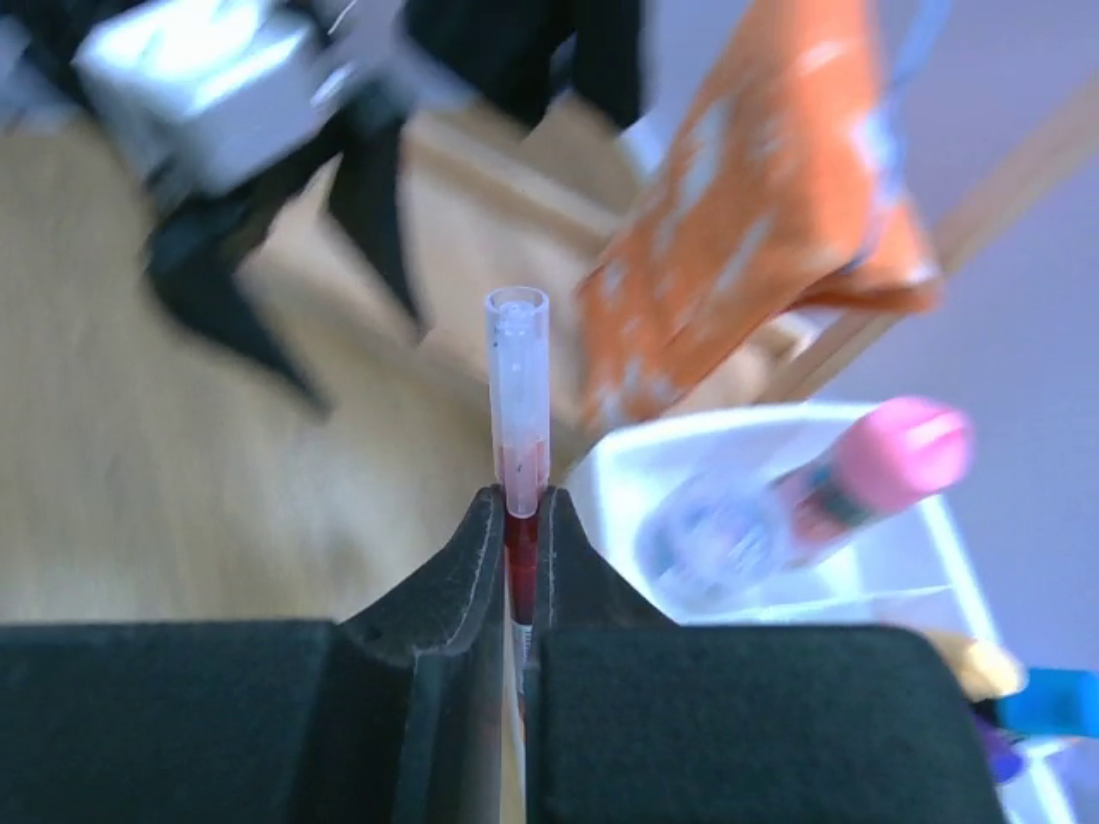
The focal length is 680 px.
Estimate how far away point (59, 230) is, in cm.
57.4
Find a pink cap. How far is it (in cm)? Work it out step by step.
Pixel: (905, 450)
Endpoints: (839, 480), (968, 421)
Span in the image = √((968 − 839)² + (480 − 421)²) = 142 px
Actual span ≈ 5.7 cm
Depth = focal length × actual span / span in the image = 680 × 5.7 / 142 = 27.3 cm
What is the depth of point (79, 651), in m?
0.034
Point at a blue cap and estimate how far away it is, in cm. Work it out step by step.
Pixel: (1058, 702)
Endpoints: (1047, 670), (1047, 733)
Span in the image = 733 − 670 = 63 px
Actual span ≈ 2.5 cm
Depth = focal length × actual span / span in the image = 680 × 2.5 / 63 = 27.0 cm
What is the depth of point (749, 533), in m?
0.329
